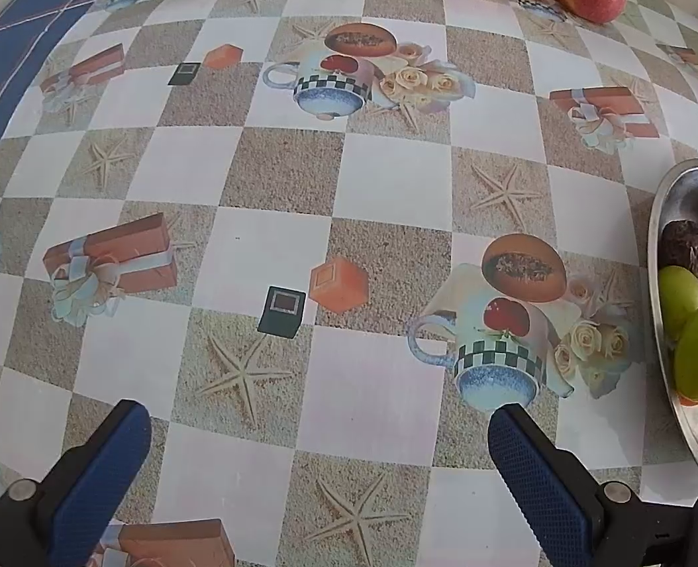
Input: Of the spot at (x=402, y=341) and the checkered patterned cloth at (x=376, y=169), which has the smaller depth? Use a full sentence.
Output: Checking the spot at (x=402, y=341) against the checkered patterned cloth at (x=376, y=169), the one with less depth is the spot at (x=402, y=341).
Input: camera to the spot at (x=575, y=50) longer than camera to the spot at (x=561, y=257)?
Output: yes
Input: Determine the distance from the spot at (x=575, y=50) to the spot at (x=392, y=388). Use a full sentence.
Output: Between the spot at (x=575, y=50) and the spot at (x=392, y=388), the distance is 30.7 cm.
